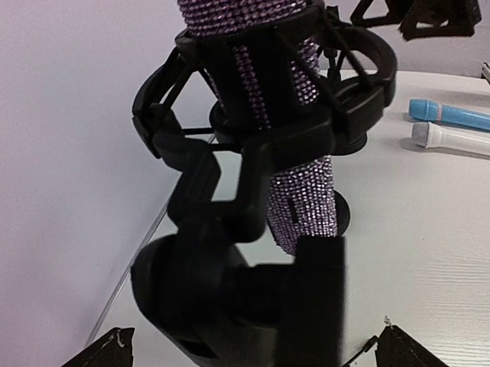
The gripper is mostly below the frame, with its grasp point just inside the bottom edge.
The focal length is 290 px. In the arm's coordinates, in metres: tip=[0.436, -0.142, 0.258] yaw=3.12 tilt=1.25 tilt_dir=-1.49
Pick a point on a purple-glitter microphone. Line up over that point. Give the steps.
Purple-glitter microphone: pixel (302, 203)
Where the gripper would land: (254, 349)
Offset right in the picture ≈ 0.023 m
Offset up in the picture ≈ 0.061 m
Picture right, in the arm's axes = (cos(yaw), sin(yaw)) = (cos(3.12), sin(3.12)) = (-1.000, 0.022)
Picture up, in the arm's axes = (-sin(yaw), cos(yaw)) = (-0.022, -1.000)
Move = offset right * picture right + offset up * picture up = 0.023 * (-1.000, 0.022) + 0.061 * (-0.022, -1.000) = (-0.024, -0.060) m
Goal = tip + move = (0.436, -0.142) + (-0.024, -0.060) = (0.412, -0.202) m
Distance to move = sqrt((-0.024)^2 + (-0.060)^2) = 0.065 m
Lined up already (within 0.02 m)? 0.065 >= 0.02, so no
